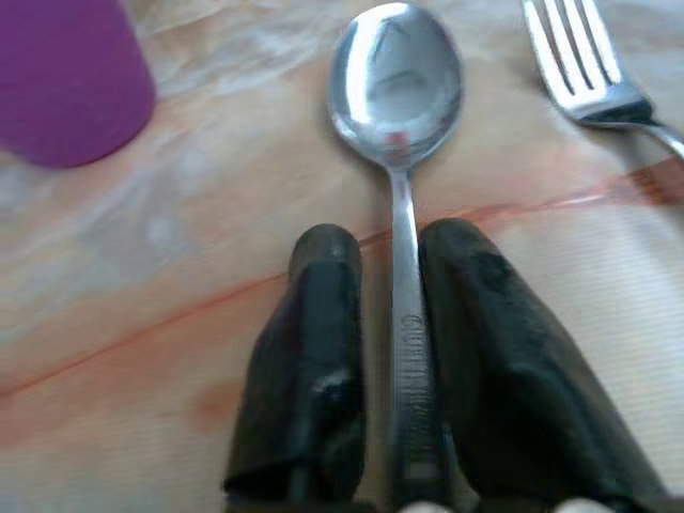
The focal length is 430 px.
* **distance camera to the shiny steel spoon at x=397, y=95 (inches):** 5
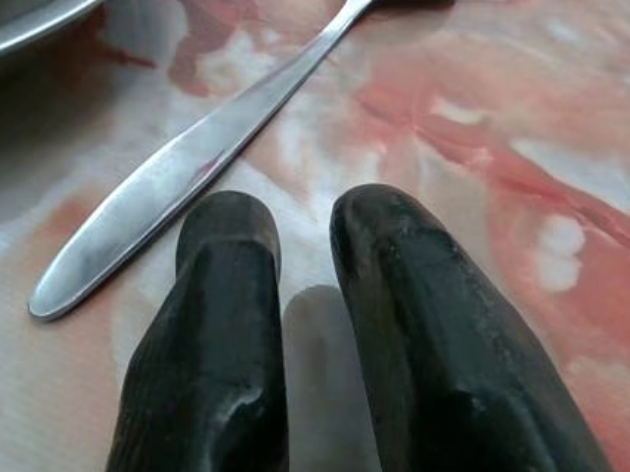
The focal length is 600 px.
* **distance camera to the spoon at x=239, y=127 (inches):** 5
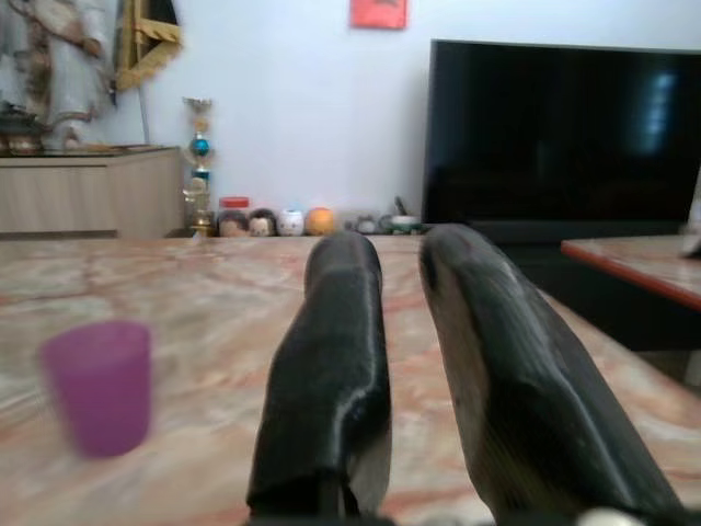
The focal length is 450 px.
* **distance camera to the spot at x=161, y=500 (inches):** 11
